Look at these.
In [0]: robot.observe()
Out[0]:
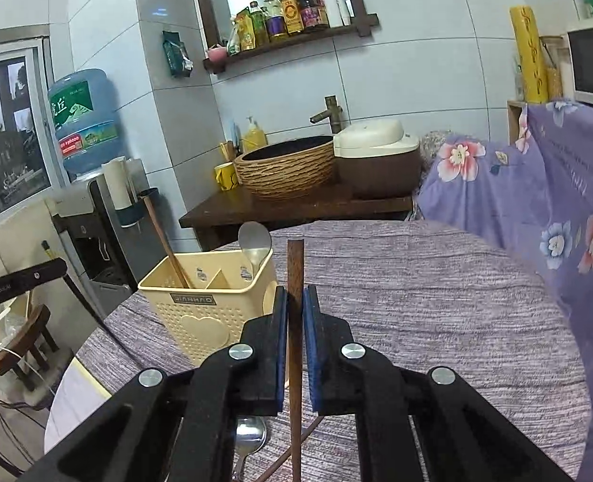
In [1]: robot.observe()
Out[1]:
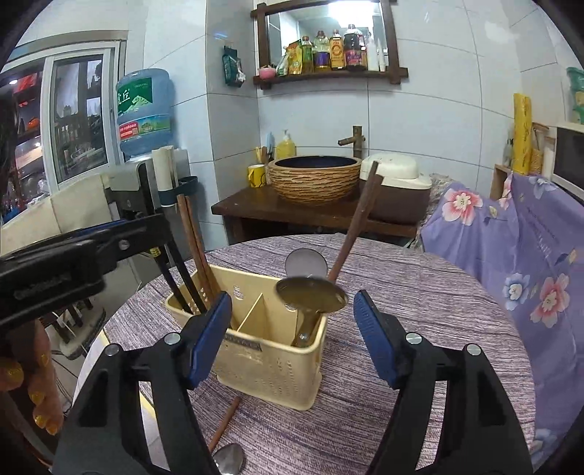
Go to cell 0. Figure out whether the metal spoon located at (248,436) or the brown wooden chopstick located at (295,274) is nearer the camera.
the brown wooden chopstick

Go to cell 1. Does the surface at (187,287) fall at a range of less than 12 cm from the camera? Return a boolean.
false

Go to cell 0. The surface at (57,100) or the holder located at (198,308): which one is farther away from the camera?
the surface at (57,100)

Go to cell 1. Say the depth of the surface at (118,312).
34.6 cm

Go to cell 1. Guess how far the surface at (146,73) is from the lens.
58.2 cm

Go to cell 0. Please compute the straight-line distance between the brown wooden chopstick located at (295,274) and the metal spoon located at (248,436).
22.4 cm

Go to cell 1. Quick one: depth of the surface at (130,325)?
32.1 cm

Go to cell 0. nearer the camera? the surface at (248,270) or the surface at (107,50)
the surface at (248,270)

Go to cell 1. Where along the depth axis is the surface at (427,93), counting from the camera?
74.2 cm

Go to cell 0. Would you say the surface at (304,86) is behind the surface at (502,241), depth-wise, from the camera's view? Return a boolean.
true

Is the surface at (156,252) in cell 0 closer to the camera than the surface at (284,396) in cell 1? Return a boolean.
false

